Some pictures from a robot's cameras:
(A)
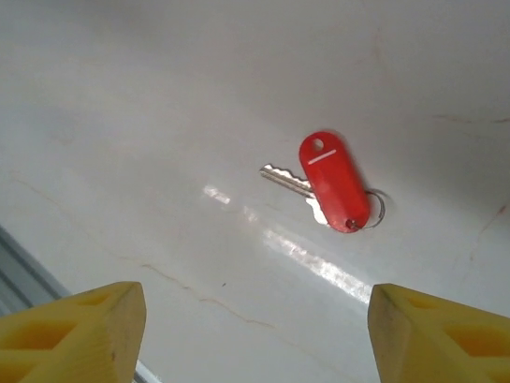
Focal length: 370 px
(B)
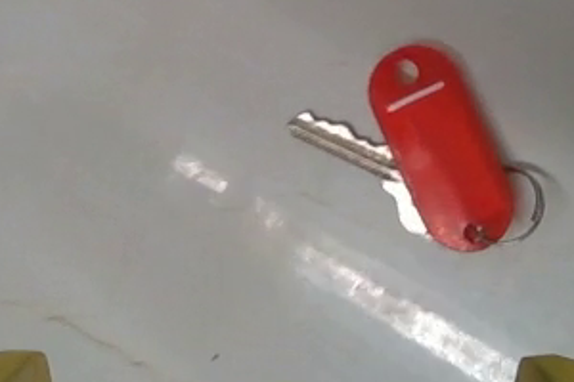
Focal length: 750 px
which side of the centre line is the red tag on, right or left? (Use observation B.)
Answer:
right
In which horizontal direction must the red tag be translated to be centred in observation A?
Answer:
left
